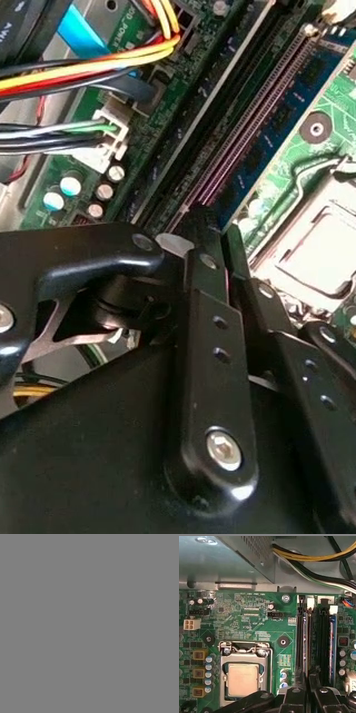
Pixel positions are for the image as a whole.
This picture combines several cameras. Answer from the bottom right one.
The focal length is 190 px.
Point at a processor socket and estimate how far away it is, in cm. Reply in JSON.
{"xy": [243, 677], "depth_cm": 18.4}
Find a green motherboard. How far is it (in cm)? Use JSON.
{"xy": [252, 617], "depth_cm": 19.0}
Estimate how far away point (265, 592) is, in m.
0.191
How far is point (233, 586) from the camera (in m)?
0.194
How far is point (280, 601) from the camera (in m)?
0.190
